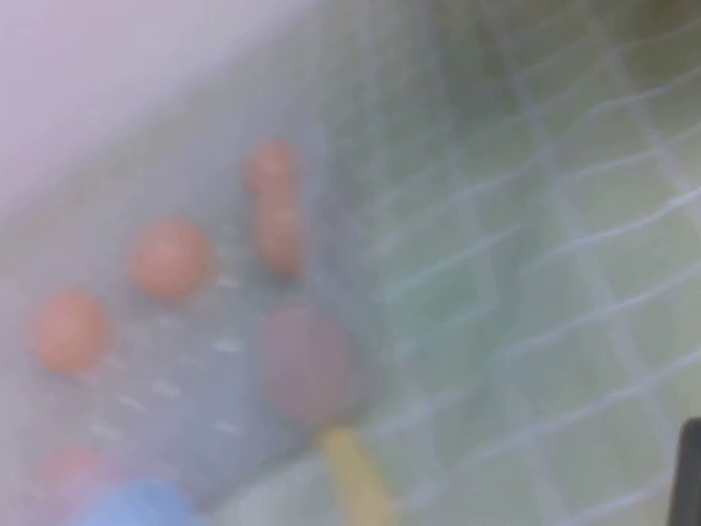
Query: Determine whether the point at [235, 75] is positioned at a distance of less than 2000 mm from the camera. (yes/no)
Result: Yes
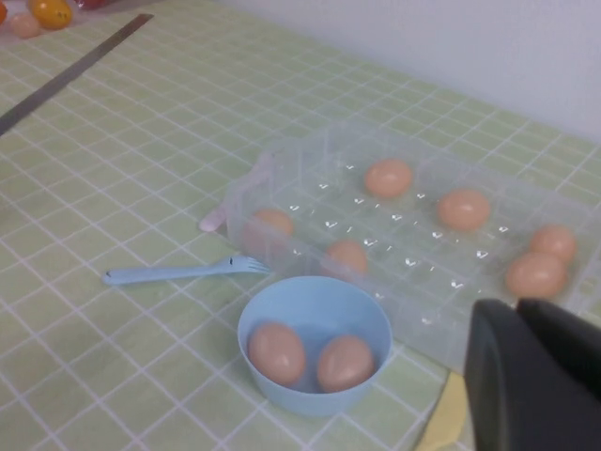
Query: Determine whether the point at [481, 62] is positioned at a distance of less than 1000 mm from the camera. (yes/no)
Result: Yes
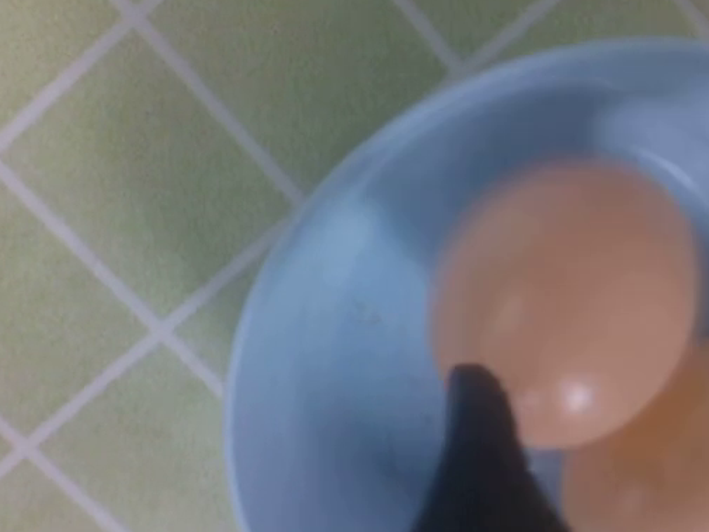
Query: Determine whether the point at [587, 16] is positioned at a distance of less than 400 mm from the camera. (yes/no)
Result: Yes
